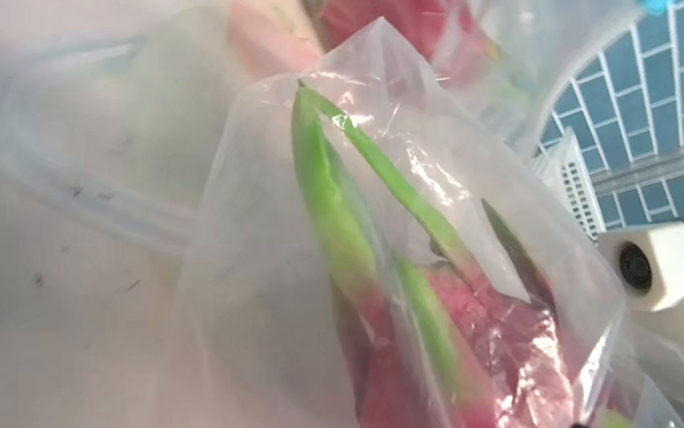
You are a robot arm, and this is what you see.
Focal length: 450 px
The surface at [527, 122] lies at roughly 229 millimetres from the camera.
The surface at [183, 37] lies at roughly 212 millimetres from the camera.
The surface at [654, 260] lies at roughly 156 millimetres from the camera.
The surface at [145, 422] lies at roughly 160 millimetres from the camera.
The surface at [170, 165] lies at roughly 190 millimetres from the camera.
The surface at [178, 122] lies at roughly 198 millimetres from the camera.
